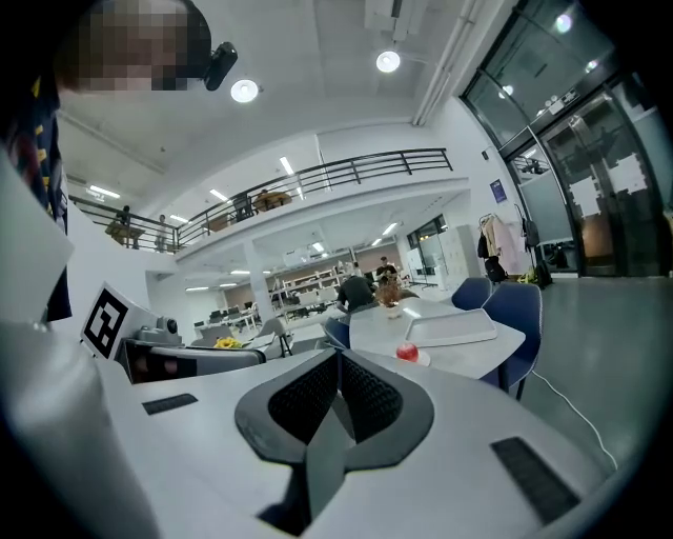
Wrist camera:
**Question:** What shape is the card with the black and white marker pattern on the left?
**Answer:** It is a flat square, seen tilted at an angle.

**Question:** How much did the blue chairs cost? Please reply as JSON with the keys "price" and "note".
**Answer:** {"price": null, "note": "The photo can't show what the chairs cost."}

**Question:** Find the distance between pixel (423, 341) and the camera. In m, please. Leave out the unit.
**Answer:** 0.57

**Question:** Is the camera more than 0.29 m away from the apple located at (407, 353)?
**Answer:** Yes.

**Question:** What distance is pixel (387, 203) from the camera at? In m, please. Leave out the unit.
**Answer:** 3.39

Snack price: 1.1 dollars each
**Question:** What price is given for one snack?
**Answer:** 1.1 dollars

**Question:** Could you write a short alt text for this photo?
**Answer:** Fisheye view past a dark gripper into a bright two-level office with white tables, blue chairs and a railed balcony.

